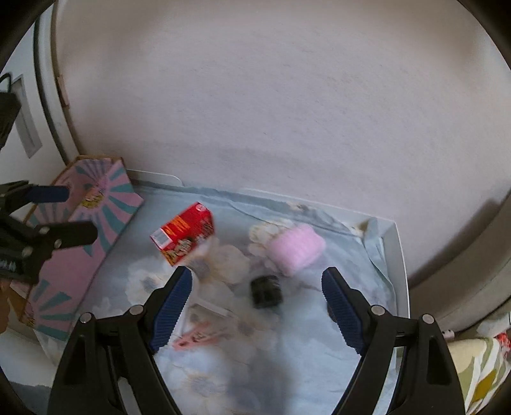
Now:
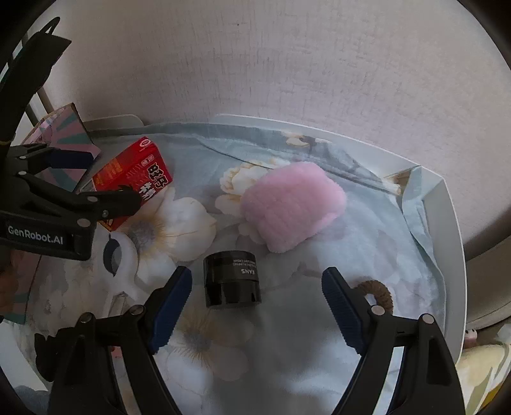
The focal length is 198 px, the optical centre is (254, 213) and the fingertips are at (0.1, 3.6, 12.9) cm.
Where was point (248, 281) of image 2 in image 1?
[276, 290]
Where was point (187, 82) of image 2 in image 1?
[224, 163]
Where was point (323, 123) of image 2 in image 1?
[313, 196]
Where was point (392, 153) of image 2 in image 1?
[357, 211]
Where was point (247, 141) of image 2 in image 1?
[263, 206]
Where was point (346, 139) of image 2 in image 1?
[326, 206]
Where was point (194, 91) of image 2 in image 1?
[228, 169]
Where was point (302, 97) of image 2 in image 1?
[301, 181]
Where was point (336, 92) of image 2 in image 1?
[322, 178]
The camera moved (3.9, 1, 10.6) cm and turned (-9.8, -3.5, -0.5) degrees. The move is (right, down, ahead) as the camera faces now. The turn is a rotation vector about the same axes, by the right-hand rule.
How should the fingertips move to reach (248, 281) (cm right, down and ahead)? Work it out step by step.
Same point in image 1: (276, 290)
Lens distortion: small
Without the rotation = (276, 290) rotated by (9.8, 3.5, 0.5) degrees = (286, 254)
Disparity in x = 286 - 248 = 38 px
Pixels from centre = 286 - 254 = 32 px
Depth = (focal length * move right - pixels from centre * move ahead) / disparity = (198 * 3.9 - 32 * 10.6) / 38 = (772.2 - 339.2) / 38 = 433 / 38 = 11.4 cm
Right of the camera ≈ -0.4 cm
Down from the camera ≈ 4.1 cm
Offset = (right, down, depth) - fingertips = (-0.4, 4.1, 11.4) - (0.1, 3.6, 12.9) = (-0.5, 0.5, -1.5) cm
Would closing now pinch that exact spot? yes
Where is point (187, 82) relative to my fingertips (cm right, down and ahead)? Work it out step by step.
Same point in image 1: (224, 163)
Lens distortion: too large to triangulate
Depth ≈ 15.1 cm
Right of the camera ≈ -6.4 cm
Down from the camera ≈ -12.6 cm
Offset = (right, down, depth) - fingertips = (-6.4, -12.6, 15.1) - (0.1, 3.6, 12.9) = (-6.5, -16.2, 2.2) cm
Would closing now pinch that exact spot? no
